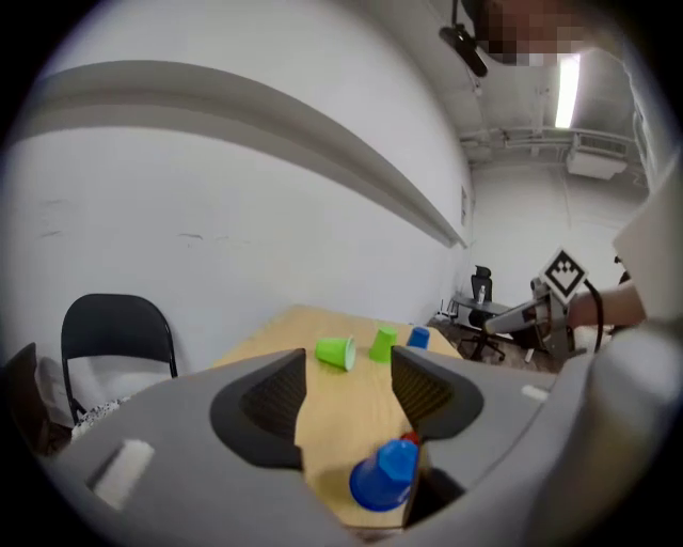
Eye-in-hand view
whats closer to the camera the point at column 454, row 300 or the swivel office chair at pixel column 487, row 283 Answer: the point at column 454, row 300
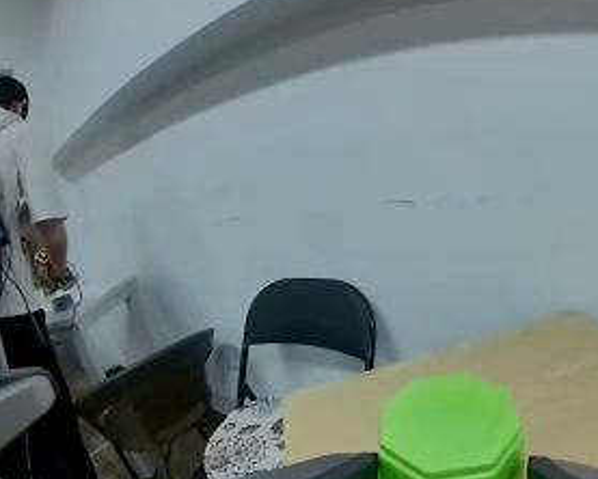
whats closer to the camera the point at column 545, row 385 or the point at column 204, row 98 Answer: the point at column 545, row 385
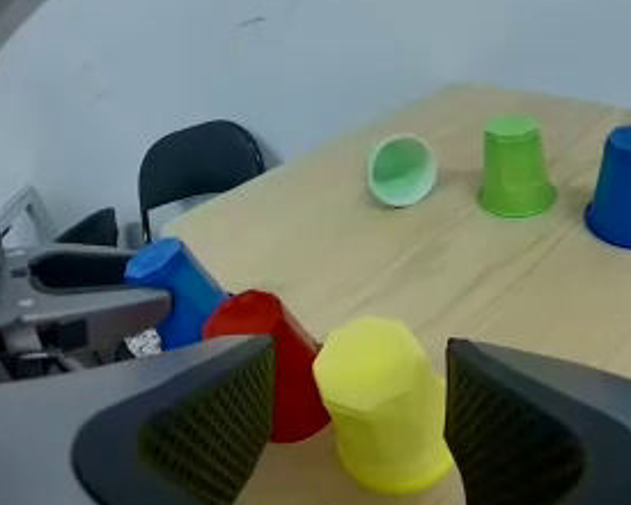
whats closer to the camera the point at column 255, row 441 or the point at column 379, row 63 Answer: the point at column 255, row 441
